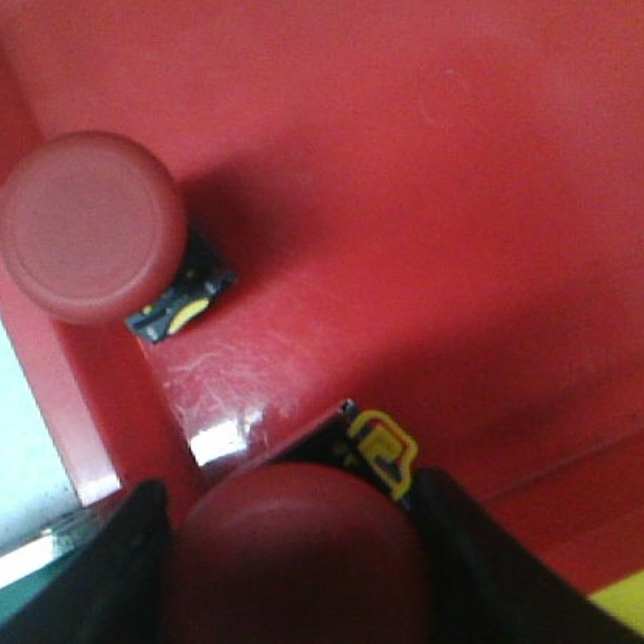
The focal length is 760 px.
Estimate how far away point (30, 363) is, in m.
0.20
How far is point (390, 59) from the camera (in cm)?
22.8
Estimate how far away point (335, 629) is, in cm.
9.0
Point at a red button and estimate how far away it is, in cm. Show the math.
Pixel: (93, 230)
Edge pixels: (93, 132), (93, 322)
Apparent span = 322 - 132 = 190 px
True span ≈ 3.9 cm
Depth = focal length × true span / apparent span = 760 × 3.9 / 190 = 15.6 cm
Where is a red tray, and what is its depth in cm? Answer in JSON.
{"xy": [491, 197], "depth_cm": 22.4}
